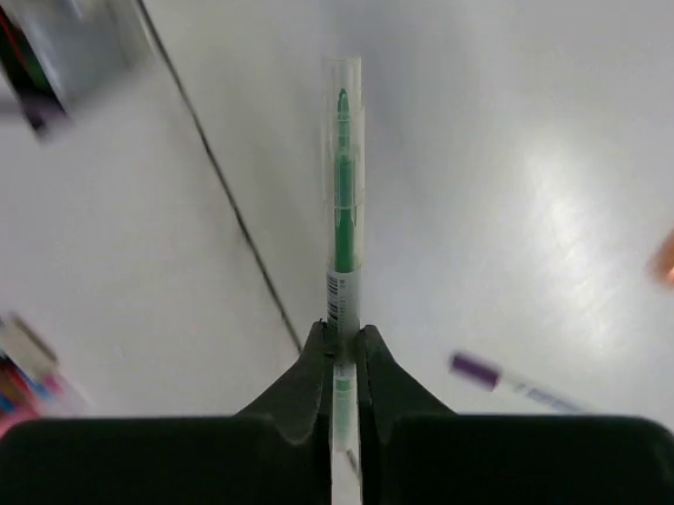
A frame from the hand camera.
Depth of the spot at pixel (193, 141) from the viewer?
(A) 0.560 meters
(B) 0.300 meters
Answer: B
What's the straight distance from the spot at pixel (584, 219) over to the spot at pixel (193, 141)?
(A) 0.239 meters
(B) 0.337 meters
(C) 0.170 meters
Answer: A
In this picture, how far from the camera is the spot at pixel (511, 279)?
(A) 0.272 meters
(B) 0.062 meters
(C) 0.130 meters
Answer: A
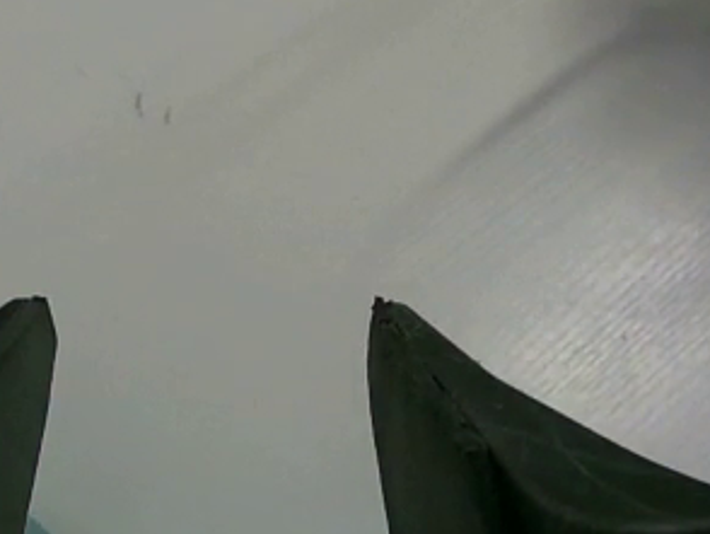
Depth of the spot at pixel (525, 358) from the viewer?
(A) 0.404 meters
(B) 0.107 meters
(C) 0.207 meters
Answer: A
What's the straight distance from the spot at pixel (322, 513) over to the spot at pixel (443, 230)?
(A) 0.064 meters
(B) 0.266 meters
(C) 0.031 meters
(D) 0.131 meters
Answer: D
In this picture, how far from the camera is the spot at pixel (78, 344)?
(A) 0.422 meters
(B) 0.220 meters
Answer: A
